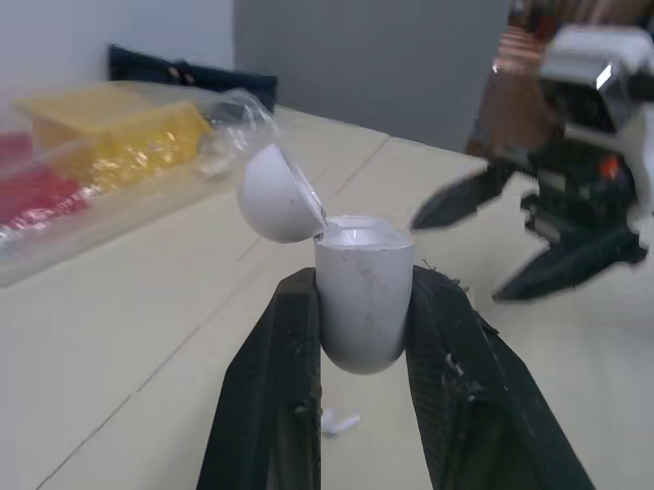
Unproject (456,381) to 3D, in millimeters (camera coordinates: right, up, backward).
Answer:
(19, -20, -61)

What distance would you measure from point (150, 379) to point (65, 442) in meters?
0.053

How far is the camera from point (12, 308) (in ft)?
0.941

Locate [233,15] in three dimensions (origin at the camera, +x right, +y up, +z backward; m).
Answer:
(-0.194, 0.468, -0.800)

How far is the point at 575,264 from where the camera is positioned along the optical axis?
0.191 meters

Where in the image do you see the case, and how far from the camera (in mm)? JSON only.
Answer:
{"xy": [359, 306], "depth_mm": 77}

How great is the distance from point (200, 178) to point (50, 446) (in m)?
0.317

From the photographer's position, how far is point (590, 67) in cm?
17.7

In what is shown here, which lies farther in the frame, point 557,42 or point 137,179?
point 137,179

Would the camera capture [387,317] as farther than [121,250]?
No

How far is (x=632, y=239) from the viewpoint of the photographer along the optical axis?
0.656 feet

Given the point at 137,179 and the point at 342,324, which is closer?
the point at 342,324

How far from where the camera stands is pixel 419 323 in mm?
78

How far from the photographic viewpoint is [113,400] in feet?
0.784

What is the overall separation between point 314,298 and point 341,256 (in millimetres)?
11

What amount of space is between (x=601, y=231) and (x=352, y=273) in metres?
0.186

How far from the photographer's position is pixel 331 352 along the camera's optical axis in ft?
0.277

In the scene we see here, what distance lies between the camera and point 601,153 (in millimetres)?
210
